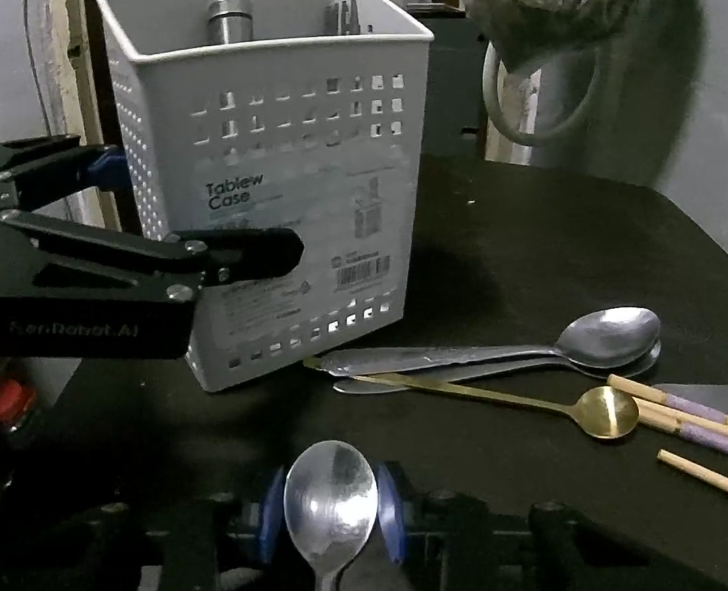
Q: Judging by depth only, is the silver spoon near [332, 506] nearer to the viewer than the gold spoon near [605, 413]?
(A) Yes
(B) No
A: (A)
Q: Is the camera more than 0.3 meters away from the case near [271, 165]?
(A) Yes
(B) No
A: (B)
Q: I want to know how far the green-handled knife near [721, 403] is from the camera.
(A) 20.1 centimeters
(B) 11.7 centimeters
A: (A)
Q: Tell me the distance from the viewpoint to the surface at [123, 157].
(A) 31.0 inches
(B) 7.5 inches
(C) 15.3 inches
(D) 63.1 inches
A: (B)
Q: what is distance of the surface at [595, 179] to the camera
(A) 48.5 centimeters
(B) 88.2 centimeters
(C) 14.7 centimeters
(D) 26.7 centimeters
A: (A)
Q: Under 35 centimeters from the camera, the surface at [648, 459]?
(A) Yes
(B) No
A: (A)
